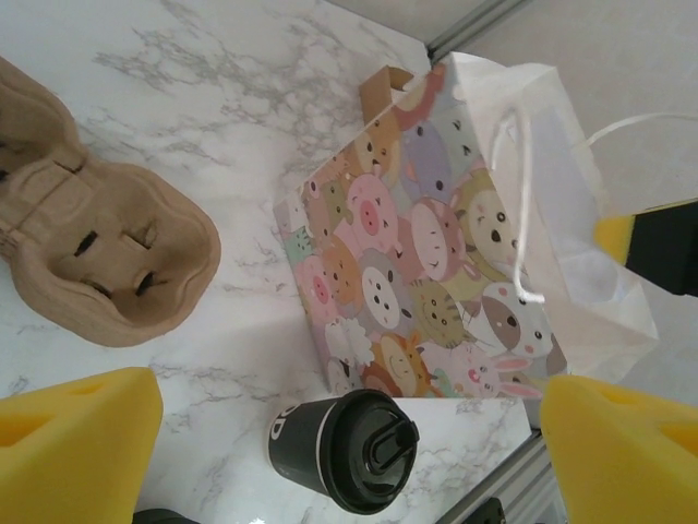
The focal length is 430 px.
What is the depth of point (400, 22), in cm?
72.2
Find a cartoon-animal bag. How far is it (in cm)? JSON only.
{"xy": [421, 269], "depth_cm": 29.1}
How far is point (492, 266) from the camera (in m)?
0.24
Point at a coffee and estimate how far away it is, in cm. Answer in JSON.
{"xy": [343, 449], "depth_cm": 30.2}
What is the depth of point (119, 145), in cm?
36.4
